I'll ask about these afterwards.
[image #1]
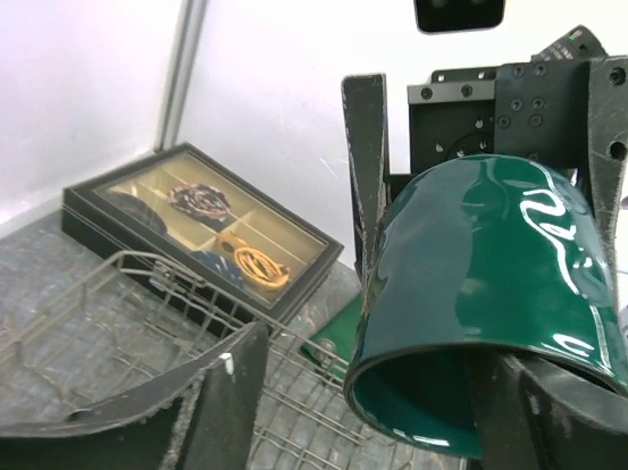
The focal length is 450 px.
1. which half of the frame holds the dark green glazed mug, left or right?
right
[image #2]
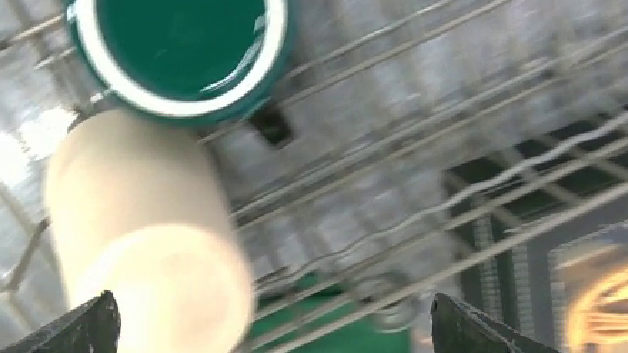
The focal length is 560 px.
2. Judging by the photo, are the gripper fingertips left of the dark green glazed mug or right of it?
right
